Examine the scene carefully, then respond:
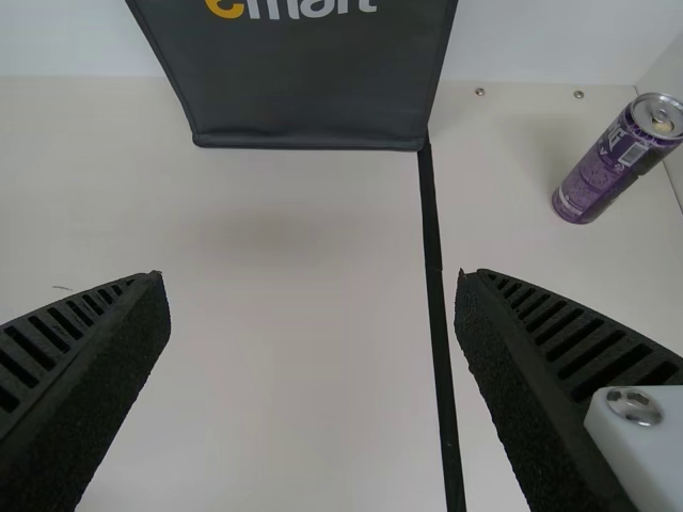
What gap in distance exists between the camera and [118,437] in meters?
0.390

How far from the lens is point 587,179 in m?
0.441

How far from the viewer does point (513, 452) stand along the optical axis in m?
0.079

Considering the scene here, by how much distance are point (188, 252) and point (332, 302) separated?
0.173m

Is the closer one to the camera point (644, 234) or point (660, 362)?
point (660, 362)

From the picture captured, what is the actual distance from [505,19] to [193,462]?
0.593m

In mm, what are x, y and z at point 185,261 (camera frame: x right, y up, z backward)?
(-175, -7, -466)

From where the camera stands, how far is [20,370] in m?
0.073

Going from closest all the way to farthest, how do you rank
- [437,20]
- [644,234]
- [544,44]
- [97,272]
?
[437,20], [97,272], [644,234], [544,44]

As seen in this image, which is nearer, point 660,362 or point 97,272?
point 660,362

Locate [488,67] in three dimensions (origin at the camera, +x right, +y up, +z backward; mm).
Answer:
(198, 256, -566)

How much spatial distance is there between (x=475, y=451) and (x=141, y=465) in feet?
1.019

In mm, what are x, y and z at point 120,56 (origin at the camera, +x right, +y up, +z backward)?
(-295, 265, -550)

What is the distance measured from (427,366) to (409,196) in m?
0.201

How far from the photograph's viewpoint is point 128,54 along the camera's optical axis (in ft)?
1.800

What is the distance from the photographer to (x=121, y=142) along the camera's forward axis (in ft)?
1.745

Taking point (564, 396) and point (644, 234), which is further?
point (644, 234)

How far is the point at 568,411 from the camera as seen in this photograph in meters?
0.066

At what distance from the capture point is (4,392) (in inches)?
2.70

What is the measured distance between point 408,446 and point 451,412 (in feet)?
0.177

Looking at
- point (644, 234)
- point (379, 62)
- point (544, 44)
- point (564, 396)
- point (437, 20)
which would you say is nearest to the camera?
point (564, 396)

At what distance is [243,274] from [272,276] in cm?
3.2

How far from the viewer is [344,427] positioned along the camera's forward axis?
400 mm
